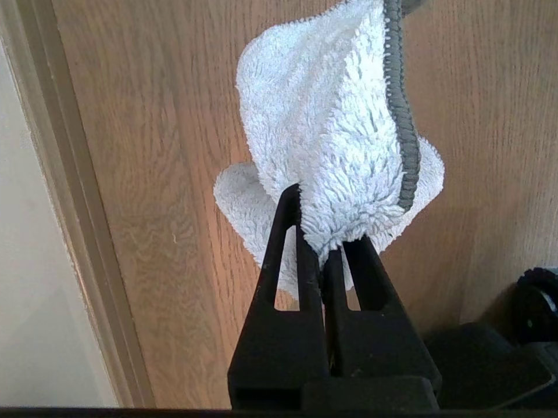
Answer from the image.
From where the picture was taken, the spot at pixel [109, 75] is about 0.43 m away.
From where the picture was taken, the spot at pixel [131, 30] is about 0.41 m away.
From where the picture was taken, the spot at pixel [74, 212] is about 0.45 m away.
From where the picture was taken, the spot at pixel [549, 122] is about 0.45 m away.
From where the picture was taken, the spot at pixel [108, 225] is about 0.50 m away.
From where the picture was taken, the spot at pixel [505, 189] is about 0.48 m away.
